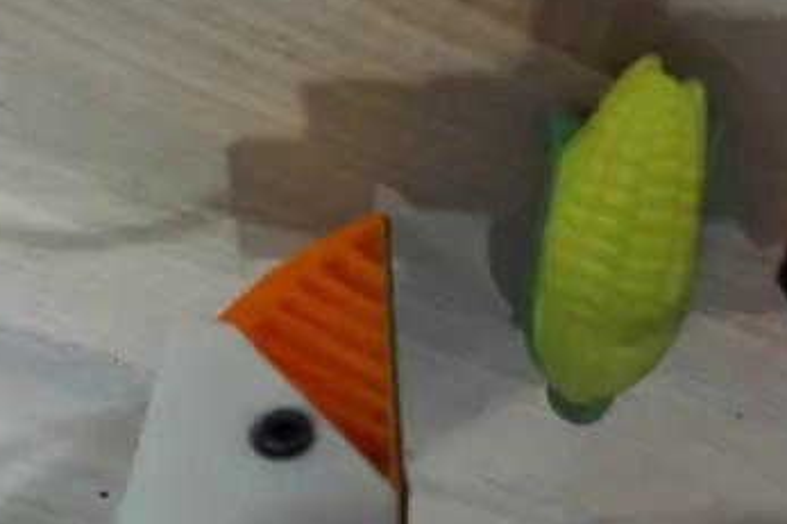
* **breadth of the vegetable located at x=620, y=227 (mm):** 32
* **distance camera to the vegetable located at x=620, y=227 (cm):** 17.1
